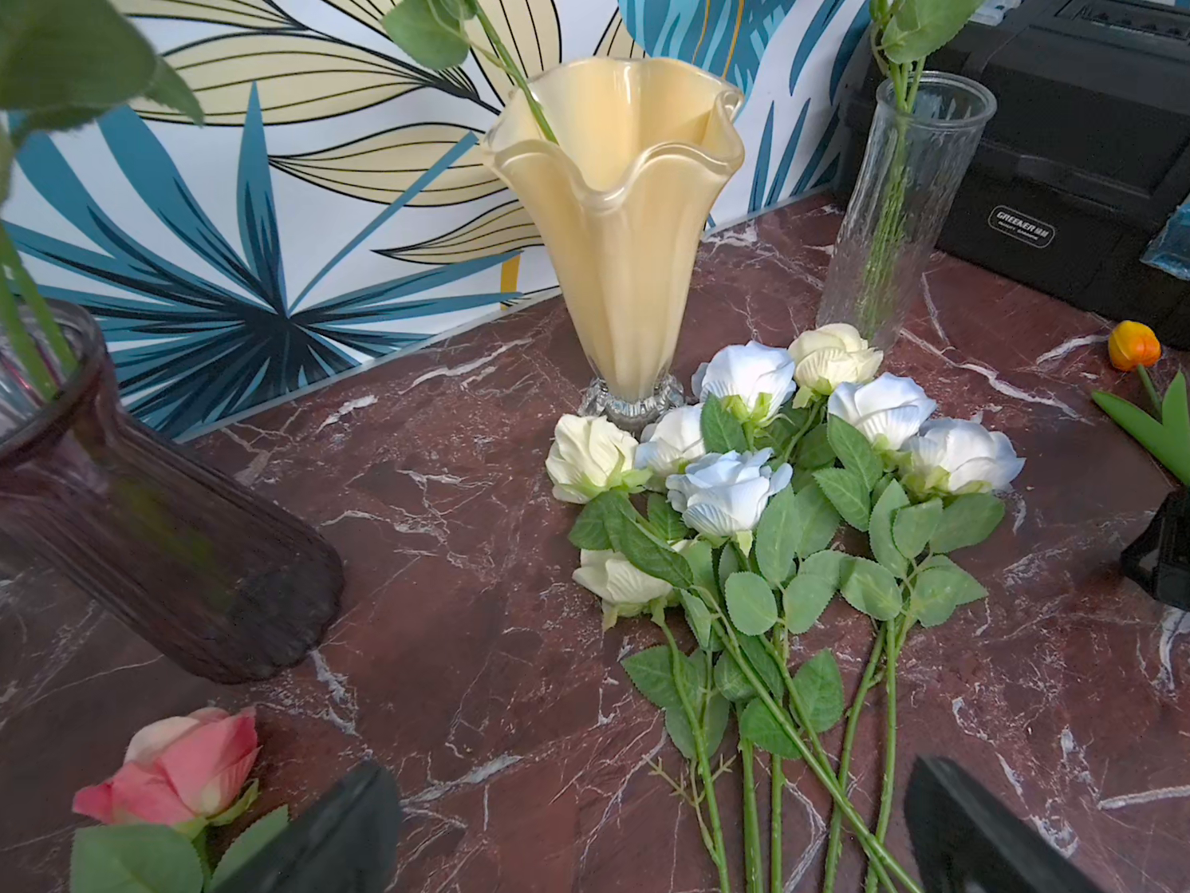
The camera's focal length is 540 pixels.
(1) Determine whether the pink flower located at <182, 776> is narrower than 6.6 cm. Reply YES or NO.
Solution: YES.
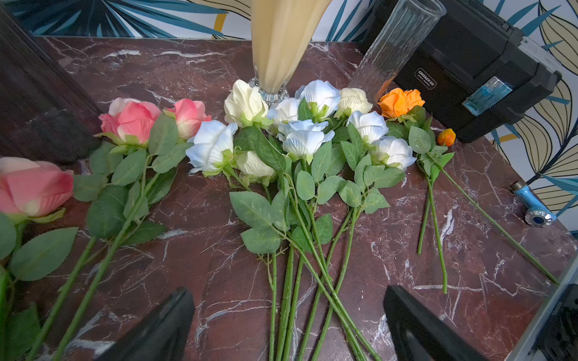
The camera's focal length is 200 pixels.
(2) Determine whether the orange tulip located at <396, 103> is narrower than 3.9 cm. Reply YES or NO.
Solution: NO.
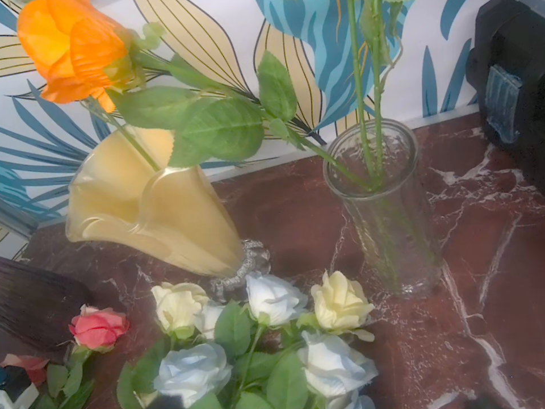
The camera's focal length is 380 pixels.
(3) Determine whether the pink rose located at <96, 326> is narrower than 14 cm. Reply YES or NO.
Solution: YES.
